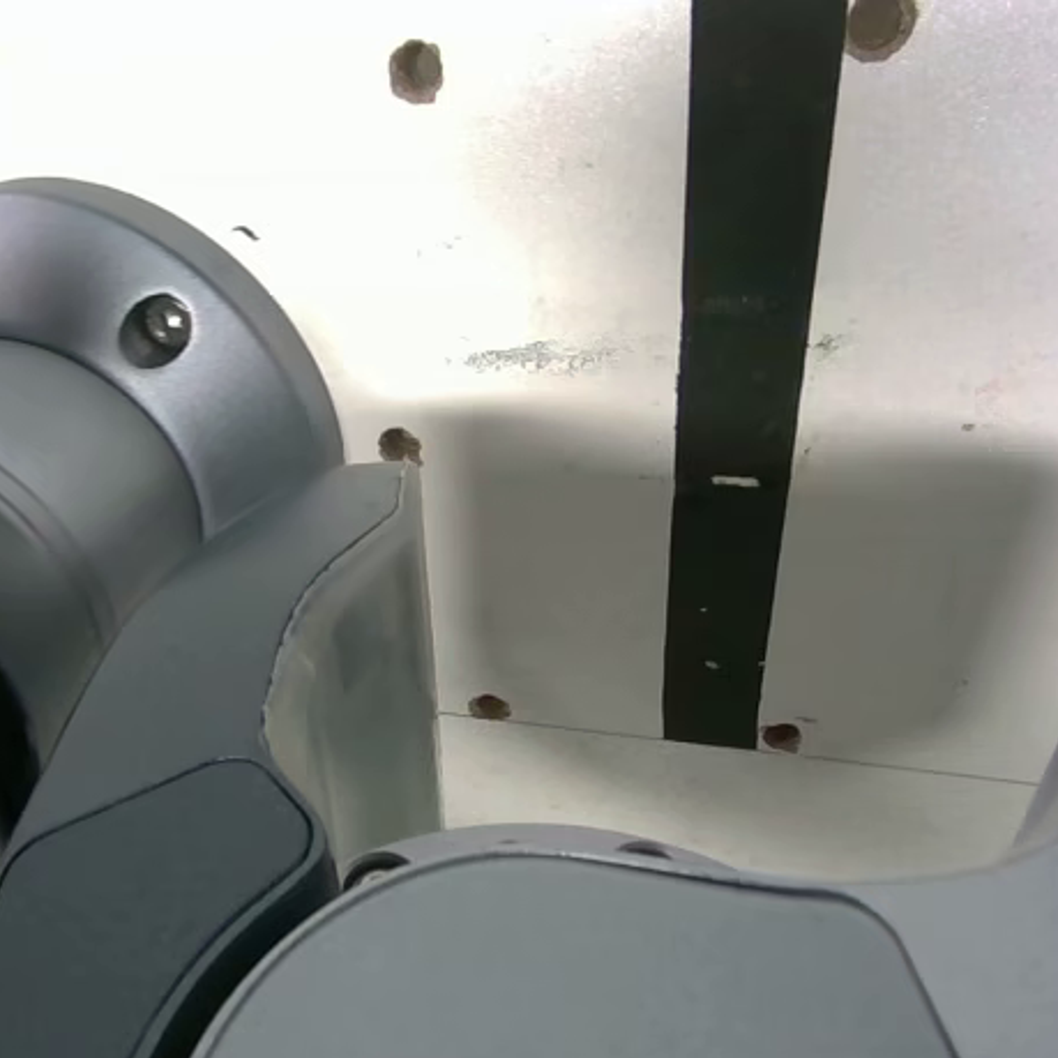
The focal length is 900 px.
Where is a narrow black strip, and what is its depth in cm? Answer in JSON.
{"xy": [747, 369], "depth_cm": 14.9}
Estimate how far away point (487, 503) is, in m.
0.179
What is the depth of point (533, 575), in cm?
18.6
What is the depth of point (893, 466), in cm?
15.2
